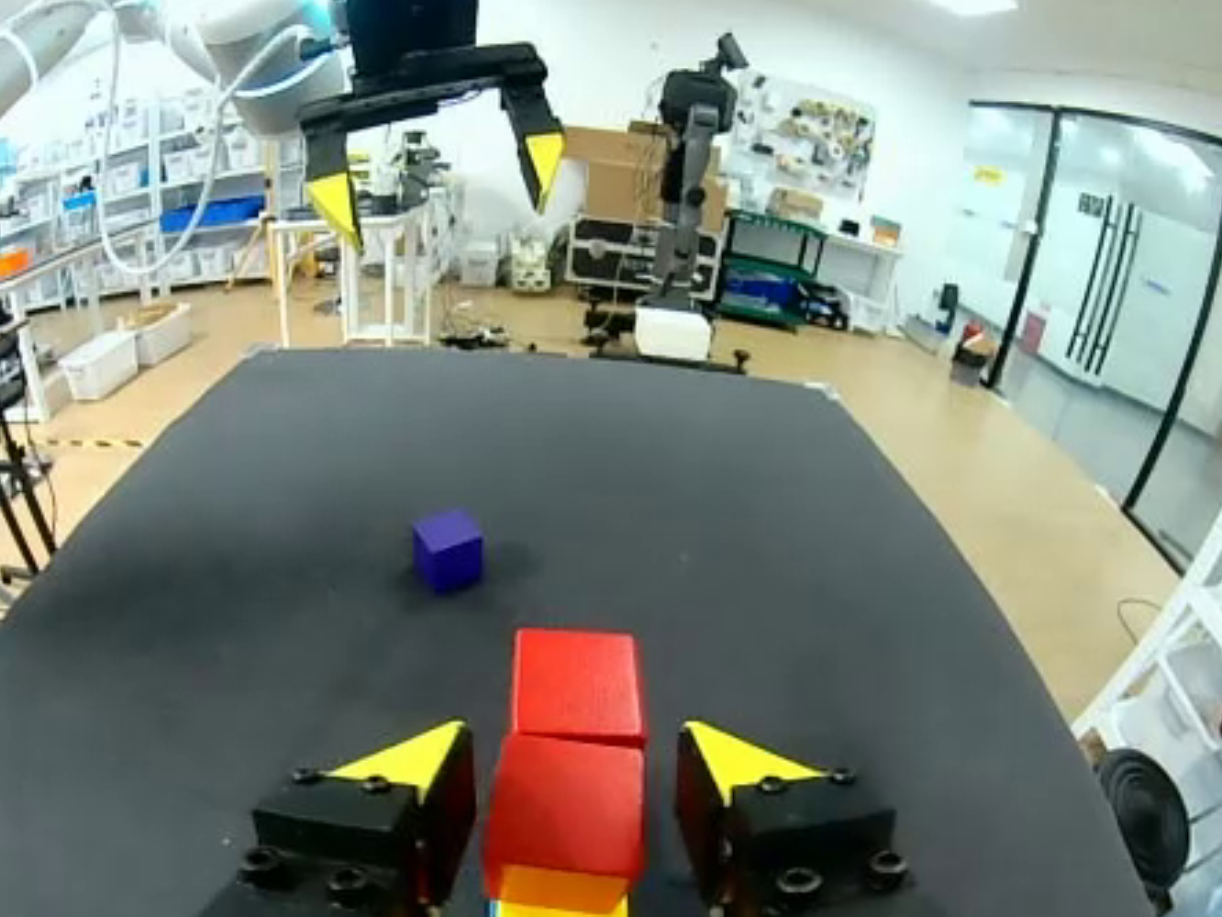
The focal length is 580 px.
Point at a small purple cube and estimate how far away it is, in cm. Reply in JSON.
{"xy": [447, 541], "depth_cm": 30.4}
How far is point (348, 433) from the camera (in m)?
0.438
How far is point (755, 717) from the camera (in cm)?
26.7
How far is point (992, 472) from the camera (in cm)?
229.2
